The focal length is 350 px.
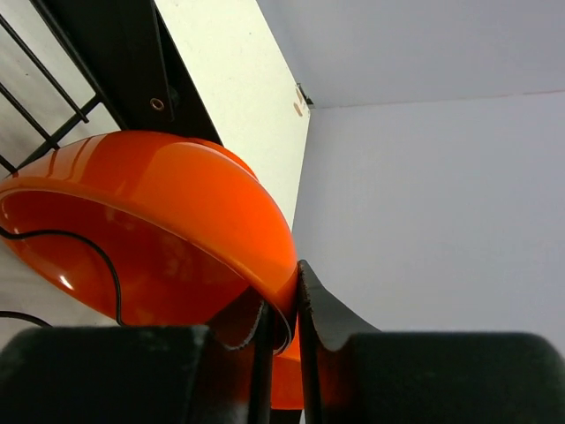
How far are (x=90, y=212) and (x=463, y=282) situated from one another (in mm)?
393

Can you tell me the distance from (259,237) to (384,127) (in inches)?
16.99

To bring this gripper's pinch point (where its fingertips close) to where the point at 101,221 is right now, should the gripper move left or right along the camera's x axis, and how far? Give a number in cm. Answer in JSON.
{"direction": "left", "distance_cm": 8.0}

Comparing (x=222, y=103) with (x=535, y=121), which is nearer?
(x=222, y=103)

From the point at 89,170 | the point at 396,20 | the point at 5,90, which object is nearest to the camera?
the point at 89,170

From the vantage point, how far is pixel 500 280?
1.282ft

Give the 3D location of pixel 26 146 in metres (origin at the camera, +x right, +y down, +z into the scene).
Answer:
(-0.104, -0.028, 0.136)

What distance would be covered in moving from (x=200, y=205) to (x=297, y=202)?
1.319ft

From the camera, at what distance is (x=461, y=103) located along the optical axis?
18.34 inches

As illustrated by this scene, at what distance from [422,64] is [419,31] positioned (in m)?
0.053

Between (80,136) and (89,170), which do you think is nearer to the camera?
(89,170)

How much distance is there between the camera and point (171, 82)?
0.427ft

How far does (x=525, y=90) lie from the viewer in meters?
0.434

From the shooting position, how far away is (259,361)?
3.18 inches

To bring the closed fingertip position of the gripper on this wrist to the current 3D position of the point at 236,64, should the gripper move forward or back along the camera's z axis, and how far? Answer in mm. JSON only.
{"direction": "forward", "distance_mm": 141}

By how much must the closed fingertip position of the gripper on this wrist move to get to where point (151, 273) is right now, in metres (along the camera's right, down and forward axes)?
(-0.066, 0.009, 0.019)

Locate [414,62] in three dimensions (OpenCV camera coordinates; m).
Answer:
(0.156, -0.193, 0.429)

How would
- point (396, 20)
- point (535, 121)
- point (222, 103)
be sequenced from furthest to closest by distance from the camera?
1. point (535, 121)
2. point (396, 20)
3. point (222, 103)

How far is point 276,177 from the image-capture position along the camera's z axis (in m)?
0.382

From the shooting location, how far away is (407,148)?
47.0 cm

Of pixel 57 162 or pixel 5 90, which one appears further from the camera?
pixel 5 90

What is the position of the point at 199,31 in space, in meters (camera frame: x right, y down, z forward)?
(-0.063, -0.131, 0.242)

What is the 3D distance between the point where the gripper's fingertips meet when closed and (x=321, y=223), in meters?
0.330

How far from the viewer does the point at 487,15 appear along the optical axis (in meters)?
0.346

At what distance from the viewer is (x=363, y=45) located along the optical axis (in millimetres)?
420

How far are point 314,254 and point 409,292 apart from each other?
128 mm

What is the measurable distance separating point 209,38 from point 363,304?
33.4cm
